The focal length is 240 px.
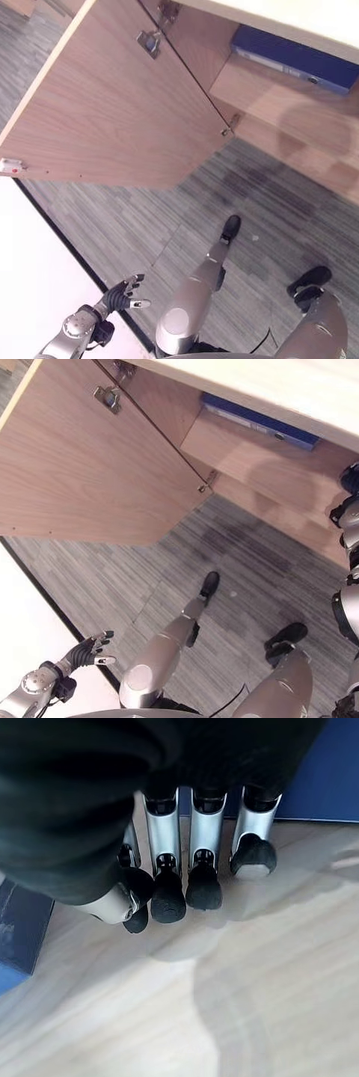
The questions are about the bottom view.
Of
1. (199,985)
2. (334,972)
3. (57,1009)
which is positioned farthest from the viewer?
(57,1009)

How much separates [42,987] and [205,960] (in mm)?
139

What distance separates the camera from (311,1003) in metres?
0.11

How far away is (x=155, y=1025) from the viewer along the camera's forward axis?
13.8 cm

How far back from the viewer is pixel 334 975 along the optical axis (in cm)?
11.8

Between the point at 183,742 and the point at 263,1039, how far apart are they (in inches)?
4.85

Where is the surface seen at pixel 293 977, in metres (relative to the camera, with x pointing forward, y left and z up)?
(0.125, -0.058, -0.041)

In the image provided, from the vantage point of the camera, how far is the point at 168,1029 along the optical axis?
0.439 feet

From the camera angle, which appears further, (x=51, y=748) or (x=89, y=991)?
(x=89, y=991)

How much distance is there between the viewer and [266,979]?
0.13 metres

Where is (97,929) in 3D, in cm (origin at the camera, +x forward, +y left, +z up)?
(20.3, 7.2, -2.8)

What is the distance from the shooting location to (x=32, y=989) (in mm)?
188

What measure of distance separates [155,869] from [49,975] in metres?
0.14

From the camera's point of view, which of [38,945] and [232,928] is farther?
[38,945]

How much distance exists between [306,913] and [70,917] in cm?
19.9

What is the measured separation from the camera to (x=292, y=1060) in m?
0.10

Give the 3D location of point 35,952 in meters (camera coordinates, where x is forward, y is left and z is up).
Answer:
(0.195, 0.125, -0.048)

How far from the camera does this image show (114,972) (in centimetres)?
17.1

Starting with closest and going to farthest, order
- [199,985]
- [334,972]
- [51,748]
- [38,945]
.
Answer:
1. [51,748]
2. [334,972]
3. [199,985]
4. [38,945]

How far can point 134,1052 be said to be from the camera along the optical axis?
5.22 inches

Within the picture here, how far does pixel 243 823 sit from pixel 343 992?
91 millimetres

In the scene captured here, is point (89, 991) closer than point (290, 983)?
No
